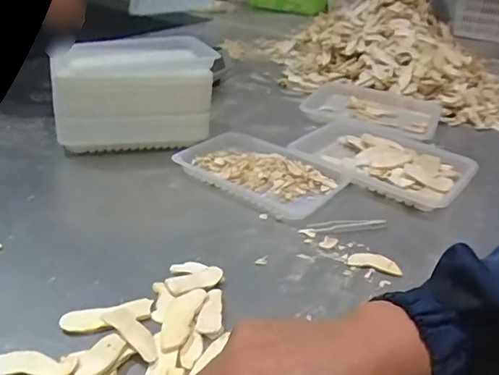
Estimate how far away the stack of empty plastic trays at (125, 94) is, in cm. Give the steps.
Edges: (51, 96), (212, 87)
True size ≈ 27.2 cm
Size in pixels = √((212 - 51)² + (96 - 87)²) = 161 px
Focal length ≈ 480 px
Depth = focal length · true size / size in pixels = 480 · 27.2 / 161 = 81.1 cm
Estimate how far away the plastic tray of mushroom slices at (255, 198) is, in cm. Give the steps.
Edges: (172, 156), (349, 180)
True size ≈ 27.2 cm
Size in pixels = √((349 - 172)² + (180 - 156)²) = 179 px
Depth = focal length · true size / size in pixels = 480 · 27.2 / 179 = 72.9 cm
